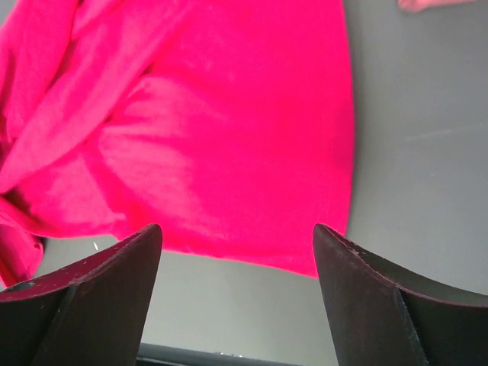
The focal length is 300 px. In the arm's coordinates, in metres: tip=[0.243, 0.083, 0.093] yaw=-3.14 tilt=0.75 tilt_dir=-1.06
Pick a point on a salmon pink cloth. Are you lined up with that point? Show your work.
Salmon pink cloth: at (195, 117)
Going straight down, the gripper lands at: (282, 189)
Gap right in the image ≈ -0.073 m
Gap up in the image ≈ 0.050 m
Image right, in the arm's axes = (cos(yaw), sin(yaw)) = (cos(-3.14), sin(-3.14)) = (-1.000, -0.002)
Image up, in the arm's axes = (-sin(yaw), cos(yaw)) = (0.002, -1.000)
Move = gap right * image right + gap up * image up = -0.073 * (-1.000, -0.002) + 0.050 * (0.002, -1.000) = (0.073, -0.050) m
New position = tip + move = (0.243, 0.083) + (0.073, -0.050) = (0.316, 0.033) m
Distance to move = sqrt(0.073^2 + (-0.050)^2) = 0.088 m
Lined up (within 0.02 m)? 0.088 >= 0.02, so no
